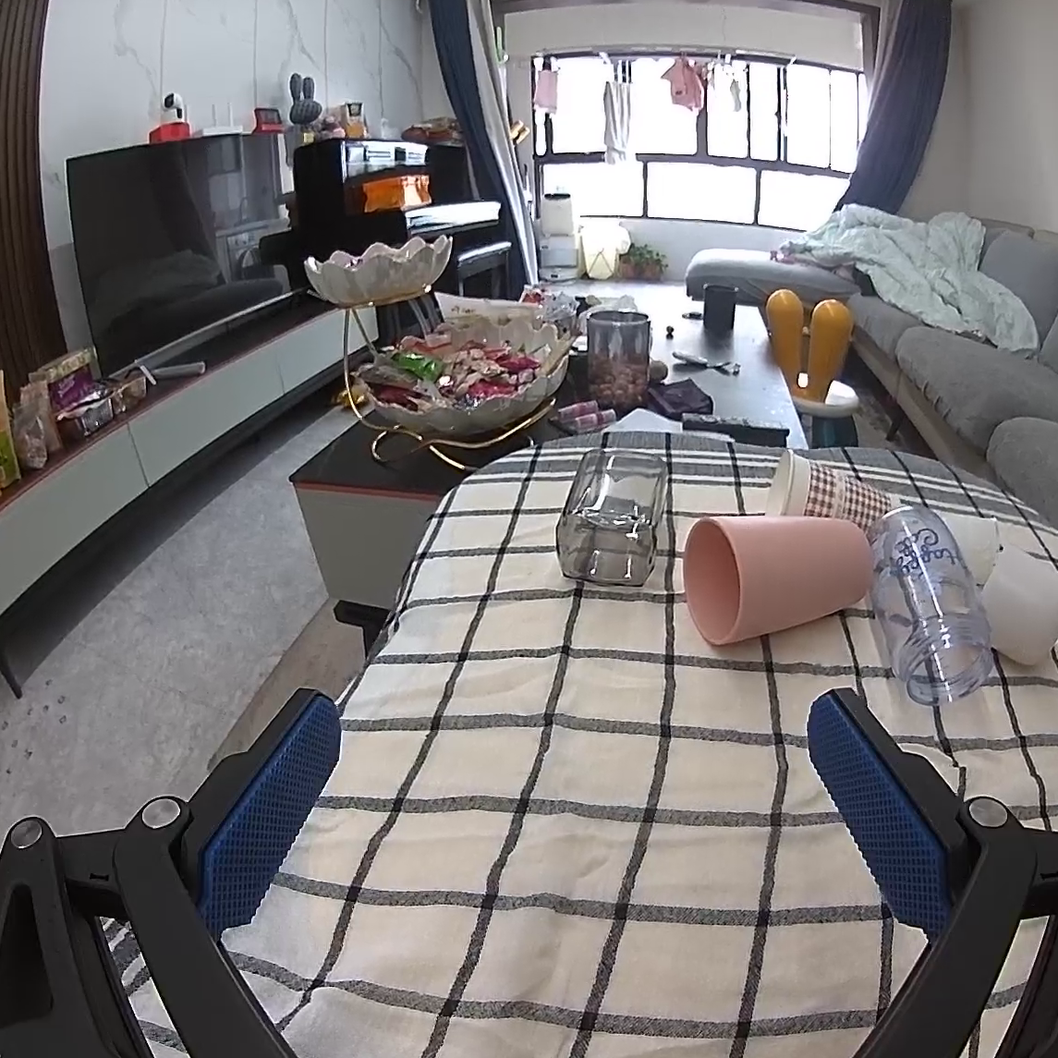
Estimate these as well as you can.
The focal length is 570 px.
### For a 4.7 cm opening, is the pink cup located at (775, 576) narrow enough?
nope

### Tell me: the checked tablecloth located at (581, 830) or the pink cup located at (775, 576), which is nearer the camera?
checked tablecloth

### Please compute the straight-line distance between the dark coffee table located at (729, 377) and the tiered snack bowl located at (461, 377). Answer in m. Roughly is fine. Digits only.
0.53

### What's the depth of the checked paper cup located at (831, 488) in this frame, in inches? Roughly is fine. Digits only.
14

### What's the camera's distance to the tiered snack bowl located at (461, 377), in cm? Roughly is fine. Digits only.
72

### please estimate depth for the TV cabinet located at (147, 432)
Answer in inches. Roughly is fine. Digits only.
46

